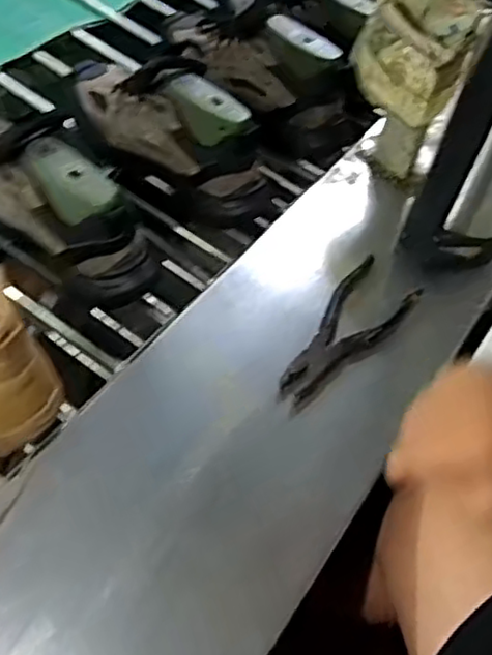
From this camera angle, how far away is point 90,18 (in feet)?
3.316

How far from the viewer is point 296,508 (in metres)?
0.628

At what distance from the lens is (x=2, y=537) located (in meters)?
0.566

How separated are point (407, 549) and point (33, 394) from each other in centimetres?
35.1

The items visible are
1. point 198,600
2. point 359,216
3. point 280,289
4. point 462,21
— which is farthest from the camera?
point 359,216

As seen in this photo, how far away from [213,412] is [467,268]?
354 mm

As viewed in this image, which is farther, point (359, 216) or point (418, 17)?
point (359, 216)

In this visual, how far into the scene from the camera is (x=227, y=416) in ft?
2.126

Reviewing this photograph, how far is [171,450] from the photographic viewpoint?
24.40 inches

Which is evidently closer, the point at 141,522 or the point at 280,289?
the point at 141,522

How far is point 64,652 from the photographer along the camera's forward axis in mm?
535

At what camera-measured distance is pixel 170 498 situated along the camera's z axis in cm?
60.0

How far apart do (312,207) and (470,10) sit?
0.278 metres

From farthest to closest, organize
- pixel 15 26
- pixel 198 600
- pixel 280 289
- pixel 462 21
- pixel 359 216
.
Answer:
pixel 15 26, pixel 359 216, pixel 280 289, pixel 462 21, pixel 198 600

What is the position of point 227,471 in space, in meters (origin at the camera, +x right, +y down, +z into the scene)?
(-0.013, 0.121, 0.625)

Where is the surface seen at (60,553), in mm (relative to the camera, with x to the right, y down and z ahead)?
(-136, 166, 563)

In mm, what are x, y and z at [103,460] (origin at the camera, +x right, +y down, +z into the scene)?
(-114, 106, 600)

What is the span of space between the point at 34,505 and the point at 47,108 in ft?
1.764

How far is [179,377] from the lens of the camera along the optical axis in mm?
659

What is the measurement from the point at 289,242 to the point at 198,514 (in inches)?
12.20

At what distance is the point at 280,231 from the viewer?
0.765 metres

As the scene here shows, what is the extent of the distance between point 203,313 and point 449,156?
0.964 feet
